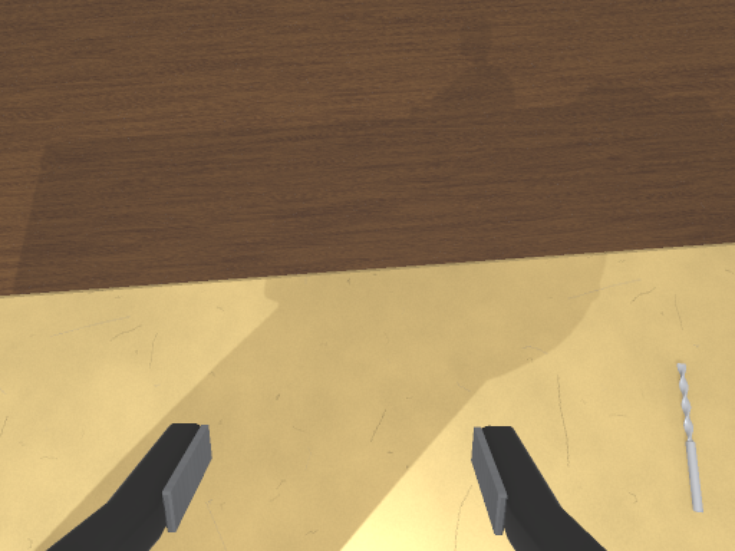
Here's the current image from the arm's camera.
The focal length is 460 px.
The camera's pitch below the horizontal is 69 deg.
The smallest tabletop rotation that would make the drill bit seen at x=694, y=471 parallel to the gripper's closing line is 83 deg.
